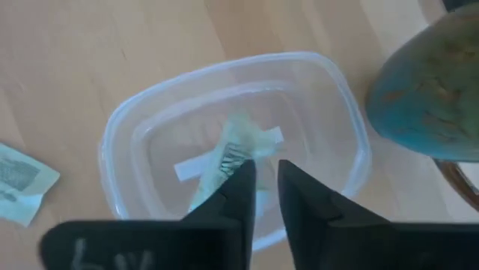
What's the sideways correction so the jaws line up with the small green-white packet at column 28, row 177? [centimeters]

13.4 cm left.

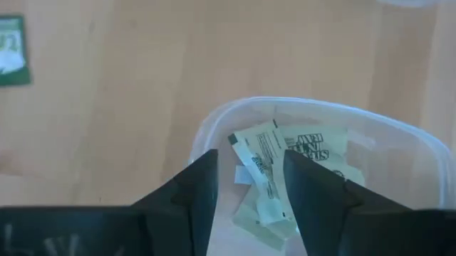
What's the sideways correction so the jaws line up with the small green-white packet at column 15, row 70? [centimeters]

13.4 cm left.

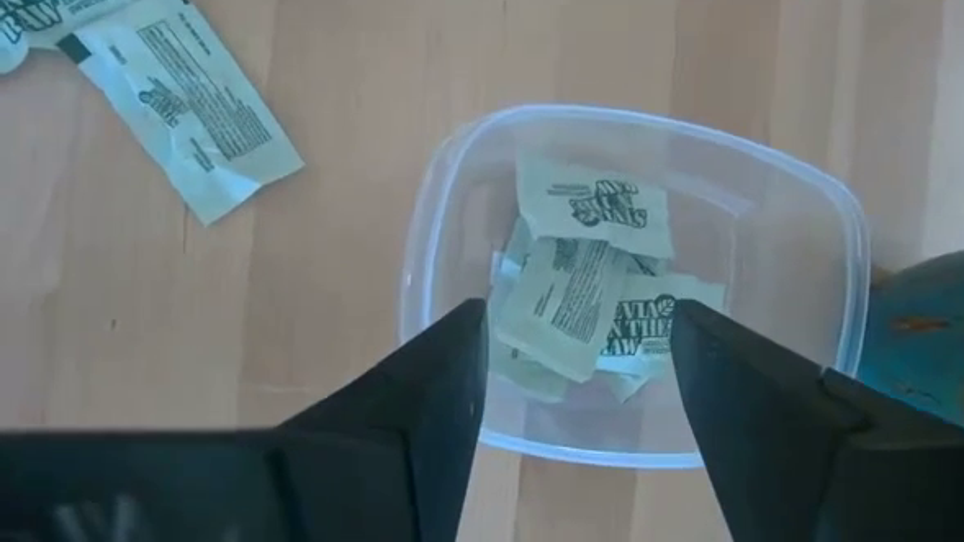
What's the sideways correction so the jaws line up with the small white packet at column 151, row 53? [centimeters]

11.6 cm left.

